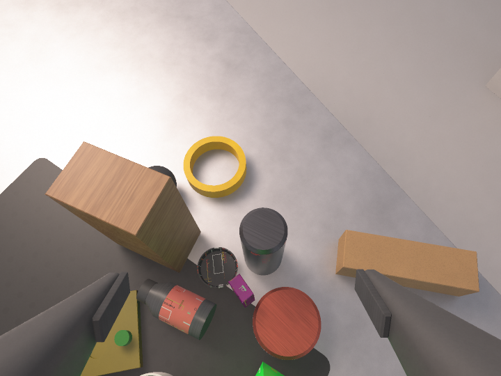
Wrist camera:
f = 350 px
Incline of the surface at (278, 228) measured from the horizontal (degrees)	0
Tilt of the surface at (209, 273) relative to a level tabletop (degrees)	0
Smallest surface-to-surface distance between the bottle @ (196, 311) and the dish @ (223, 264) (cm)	1.8
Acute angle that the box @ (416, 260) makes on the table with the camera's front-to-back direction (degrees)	75
